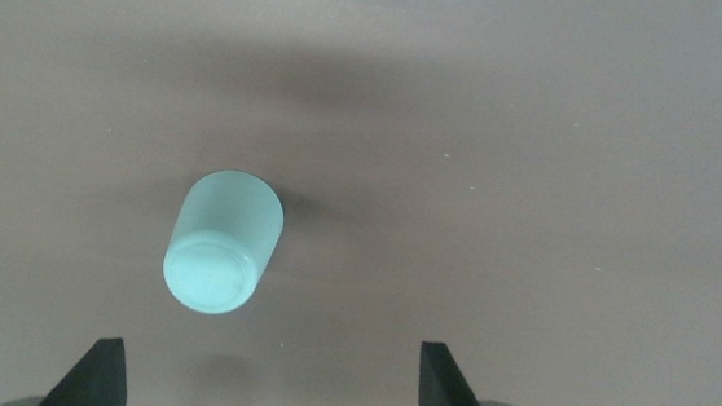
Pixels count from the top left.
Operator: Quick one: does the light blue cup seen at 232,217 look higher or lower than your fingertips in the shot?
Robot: Higher
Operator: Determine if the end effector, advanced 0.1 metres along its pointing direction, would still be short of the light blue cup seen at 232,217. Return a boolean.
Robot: True
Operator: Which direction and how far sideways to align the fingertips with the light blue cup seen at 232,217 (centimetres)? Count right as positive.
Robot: -3.6
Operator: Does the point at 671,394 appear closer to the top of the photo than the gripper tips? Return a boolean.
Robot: False
